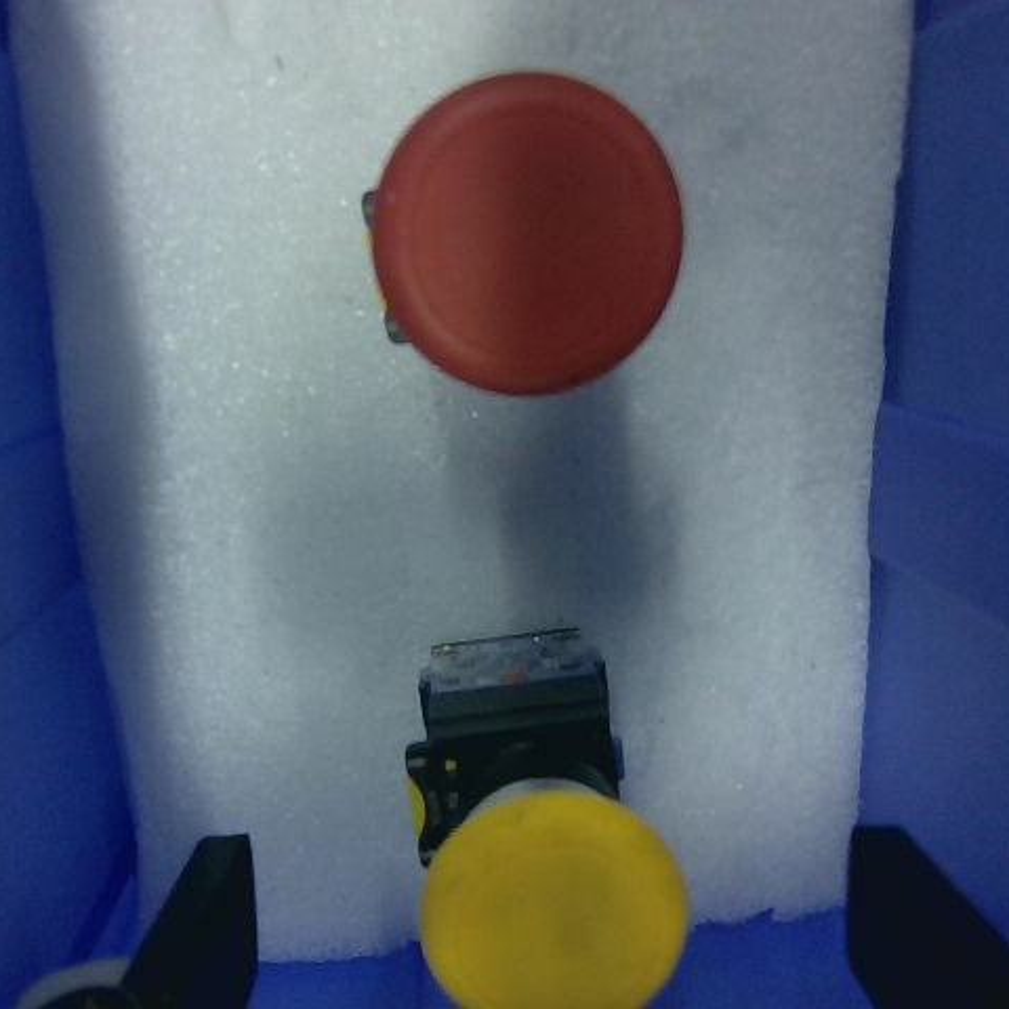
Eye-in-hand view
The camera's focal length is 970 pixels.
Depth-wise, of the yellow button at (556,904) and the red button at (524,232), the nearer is the red button.
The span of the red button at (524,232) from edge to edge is 37 mm.
